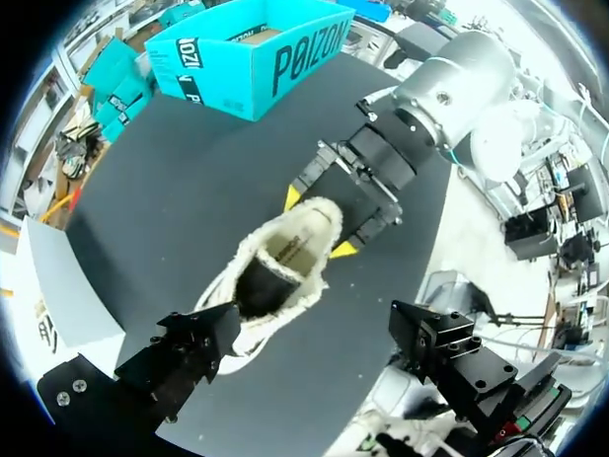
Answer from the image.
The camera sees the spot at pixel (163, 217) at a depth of 0.262 m.
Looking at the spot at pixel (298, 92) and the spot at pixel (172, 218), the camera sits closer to the spot at pixel (172, 218).
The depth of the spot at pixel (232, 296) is 0.179 m.
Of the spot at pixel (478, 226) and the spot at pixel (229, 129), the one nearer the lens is the spot at pixel (229, 129).
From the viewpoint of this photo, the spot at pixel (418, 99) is 0.162 m away.
